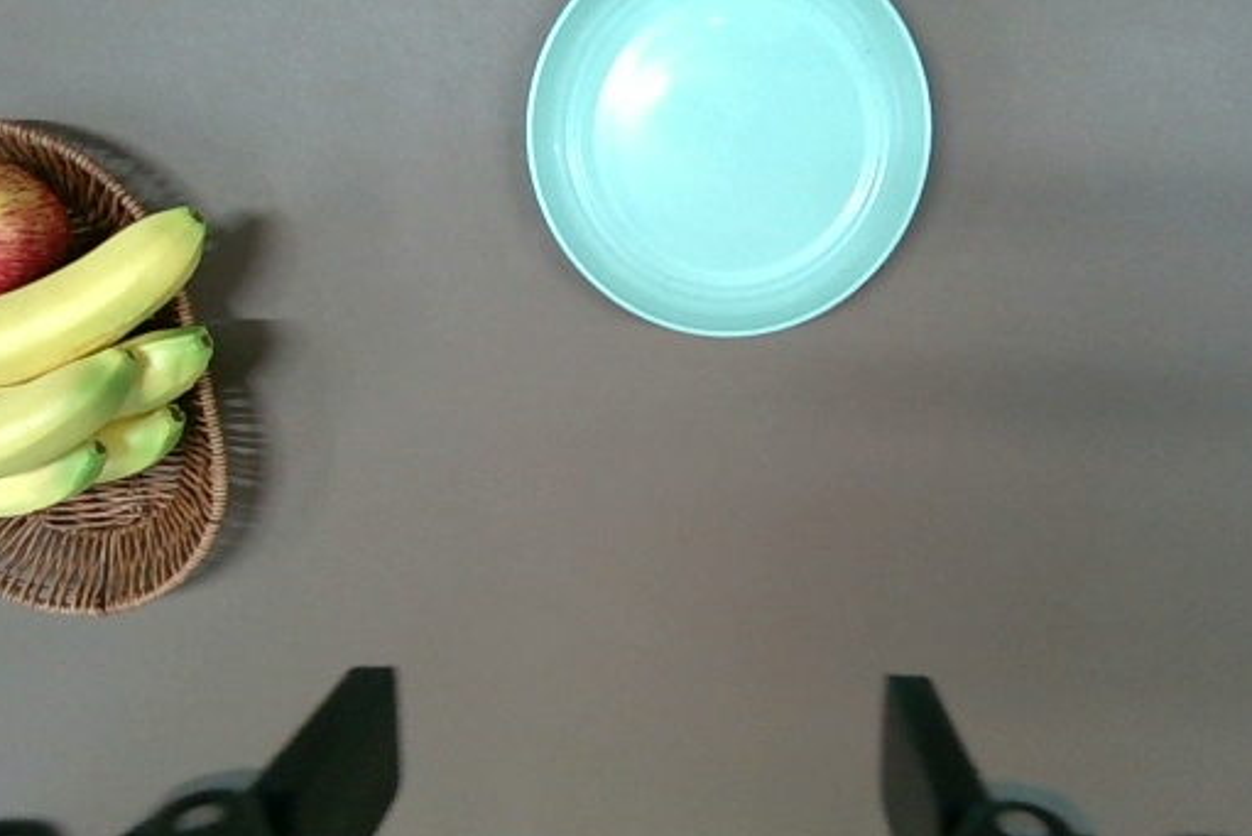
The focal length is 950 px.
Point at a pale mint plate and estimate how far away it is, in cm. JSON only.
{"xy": [733, 114], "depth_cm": 48.0}
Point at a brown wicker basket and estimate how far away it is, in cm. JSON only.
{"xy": [113, 547], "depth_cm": 55.9}
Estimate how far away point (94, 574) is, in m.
0.56
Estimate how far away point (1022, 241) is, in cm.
49.6
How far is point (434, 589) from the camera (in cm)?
57.3
